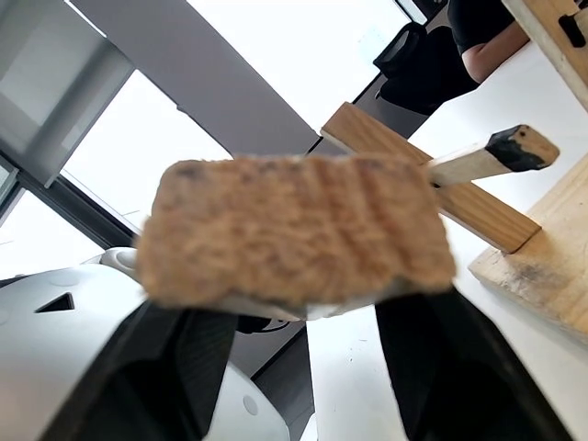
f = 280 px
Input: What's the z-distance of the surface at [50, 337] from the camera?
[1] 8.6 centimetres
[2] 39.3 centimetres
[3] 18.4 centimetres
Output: 3
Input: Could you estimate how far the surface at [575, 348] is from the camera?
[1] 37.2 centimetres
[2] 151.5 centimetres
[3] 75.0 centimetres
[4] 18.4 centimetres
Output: 4
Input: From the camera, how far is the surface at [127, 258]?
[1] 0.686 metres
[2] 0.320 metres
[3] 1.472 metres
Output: 2
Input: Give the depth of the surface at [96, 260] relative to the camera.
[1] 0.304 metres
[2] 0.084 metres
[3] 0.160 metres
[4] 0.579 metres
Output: 1
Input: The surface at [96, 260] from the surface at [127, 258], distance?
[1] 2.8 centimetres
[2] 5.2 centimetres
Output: 1
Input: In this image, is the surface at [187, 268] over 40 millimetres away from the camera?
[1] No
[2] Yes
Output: 2
